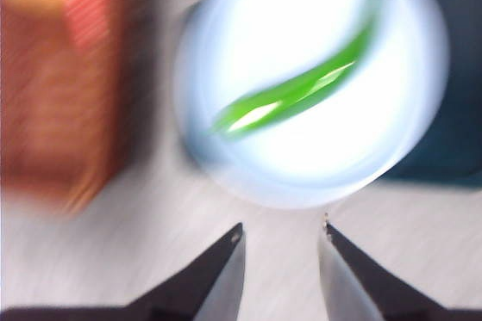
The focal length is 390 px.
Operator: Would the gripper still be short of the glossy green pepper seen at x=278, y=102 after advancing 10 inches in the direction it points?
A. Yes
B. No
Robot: B. No
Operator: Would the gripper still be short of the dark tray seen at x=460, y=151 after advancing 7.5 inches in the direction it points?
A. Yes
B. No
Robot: B. No
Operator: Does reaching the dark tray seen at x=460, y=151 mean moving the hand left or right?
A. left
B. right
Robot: B. right
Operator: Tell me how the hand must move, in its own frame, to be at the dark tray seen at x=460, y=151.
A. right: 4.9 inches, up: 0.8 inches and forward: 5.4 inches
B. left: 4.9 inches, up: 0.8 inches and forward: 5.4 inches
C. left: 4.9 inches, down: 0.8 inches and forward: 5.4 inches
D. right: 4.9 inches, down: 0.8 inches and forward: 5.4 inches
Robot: D. right: 4.9 inches, down: 0.8 inches and forward: 5.4 inches
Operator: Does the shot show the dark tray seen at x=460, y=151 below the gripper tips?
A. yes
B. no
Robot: B. no
